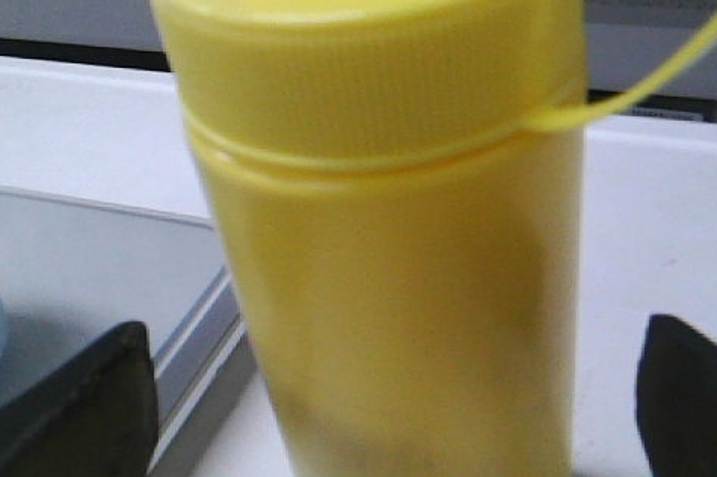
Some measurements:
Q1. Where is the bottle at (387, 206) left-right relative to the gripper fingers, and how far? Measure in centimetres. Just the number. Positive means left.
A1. 0.4

